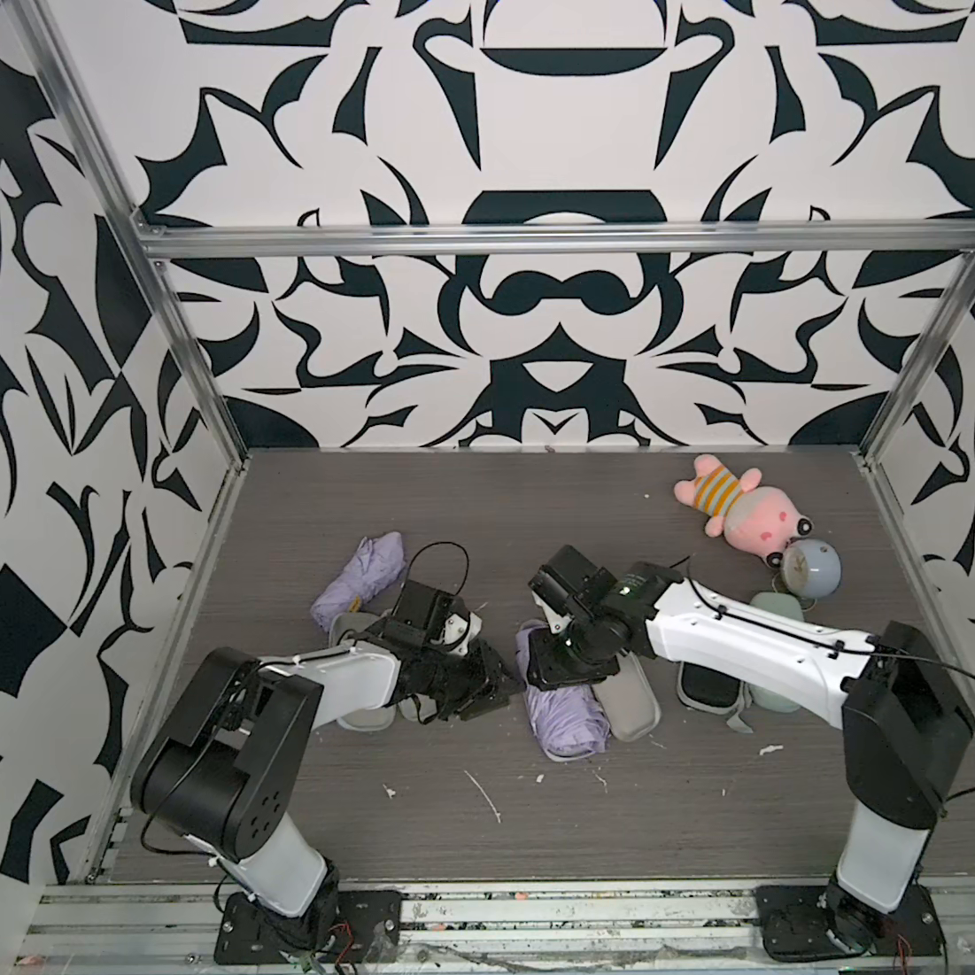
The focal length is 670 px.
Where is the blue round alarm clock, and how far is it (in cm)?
(811, 569), 97.4 cm
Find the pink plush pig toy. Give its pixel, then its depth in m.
(758, 520), 1.049 m
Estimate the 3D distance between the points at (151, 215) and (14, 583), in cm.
53.1
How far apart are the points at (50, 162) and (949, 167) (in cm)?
113.6
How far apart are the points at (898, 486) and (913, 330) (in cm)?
28.4
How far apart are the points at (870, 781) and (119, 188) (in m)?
1.084
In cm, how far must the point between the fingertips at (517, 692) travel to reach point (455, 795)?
14.9
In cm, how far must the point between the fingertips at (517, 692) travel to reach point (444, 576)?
19.1
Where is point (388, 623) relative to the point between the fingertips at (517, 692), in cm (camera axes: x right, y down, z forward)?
-14.6, -11.4, -13.6
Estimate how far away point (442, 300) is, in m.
1.042
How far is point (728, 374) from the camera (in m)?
1.159
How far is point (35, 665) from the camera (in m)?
0.769
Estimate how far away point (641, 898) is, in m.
0.785
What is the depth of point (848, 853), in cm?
62.2
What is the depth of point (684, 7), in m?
0.754
